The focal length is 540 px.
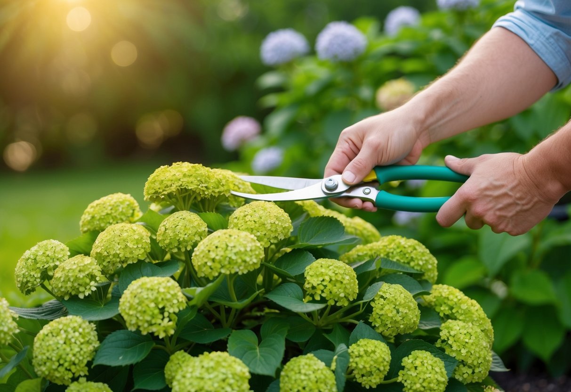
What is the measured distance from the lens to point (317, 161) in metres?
3.30

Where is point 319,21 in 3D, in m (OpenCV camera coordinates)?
(0.70, -3.53, 10.93)

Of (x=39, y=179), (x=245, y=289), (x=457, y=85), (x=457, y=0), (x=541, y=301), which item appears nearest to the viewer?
(x=245, y=289)

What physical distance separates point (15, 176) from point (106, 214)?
12030 mm

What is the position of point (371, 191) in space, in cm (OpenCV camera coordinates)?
(26, -1, 161)

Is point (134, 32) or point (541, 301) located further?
point (134, 32)

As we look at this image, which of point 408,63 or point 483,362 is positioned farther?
point 408,63

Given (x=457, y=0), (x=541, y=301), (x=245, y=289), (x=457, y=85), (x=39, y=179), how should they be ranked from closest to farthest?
1. (x=245, y=289)
2. (x=457, y=85)
3. (x=541, y=301)
4. (x=457, y=0)
5. (x=39, y=179)

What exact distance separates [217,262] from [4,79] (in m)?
12.8

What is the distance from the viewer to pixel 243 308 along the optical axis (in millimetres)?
1438

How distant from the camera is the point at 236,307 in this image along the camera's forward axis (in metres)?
1.18

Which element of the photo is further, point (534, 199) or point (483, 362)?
point (534, 199)

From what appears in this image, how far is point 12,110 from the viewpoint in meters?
12.3

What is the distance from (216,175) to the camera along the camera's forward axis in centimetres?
143

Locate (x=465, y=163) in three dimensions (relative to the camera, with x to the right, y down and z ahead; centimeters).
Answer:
(53, -10, 159)

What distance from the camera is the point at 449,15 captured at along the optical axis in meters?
3.30

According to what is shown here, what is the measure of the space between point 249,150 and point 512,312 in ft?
7.11

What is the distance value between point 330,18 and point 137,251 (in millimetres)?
10287

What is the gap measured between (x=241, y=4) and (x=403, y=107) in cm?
1070

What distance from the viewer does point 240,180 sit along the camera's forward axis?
5.10 feet

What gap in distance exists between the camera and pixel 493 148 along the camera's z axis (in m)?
2.88

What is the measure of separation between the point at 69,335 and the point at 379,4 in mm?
10876

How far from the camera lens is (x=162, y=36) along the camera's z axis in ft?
38.0
